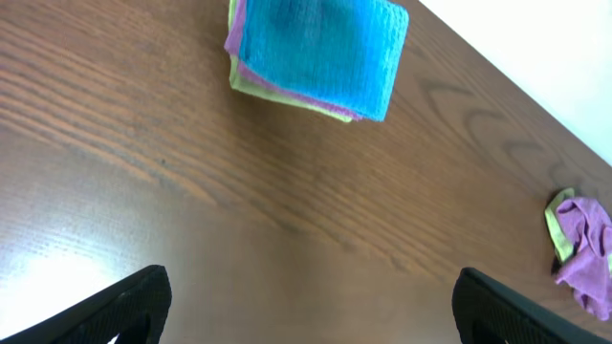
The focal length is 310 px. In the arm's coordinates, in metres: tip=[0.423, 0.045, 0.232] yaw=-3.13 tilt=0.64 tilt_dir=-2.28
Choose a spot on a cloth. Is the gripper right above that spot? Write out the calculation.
Cloth: at (321, 46)
Where the gripper would land: (201, 205)
Error right in the image ≈ 0.090 m
Error up in the image ≈ 0.148 m
Image right, in the arm's axes = (cos(yaw), sin(yaw)) = (cos(-3.13), sin(-3.13)) = (-1.000, -0.012)
Image up, in the arm's axes = (-sin(yaw), cos(yaw)) = (0.012, -1.000)
Move = error right * image right + error up * image up = 0.090 * (-1.000, -0.012) + 0.148 * (0.012, -1.000) = (-0.088, -0.149) m
New position = tip + move = (0.423, 0.045) + (-0.088, -0.149) = (0.335, -0.104) m
Length of the move = sqrt((-0.088)^2 + (-0.149)^2) = 0.173 m
Lined up (within 0.02 m)? 0.173 >= 0.02, so no
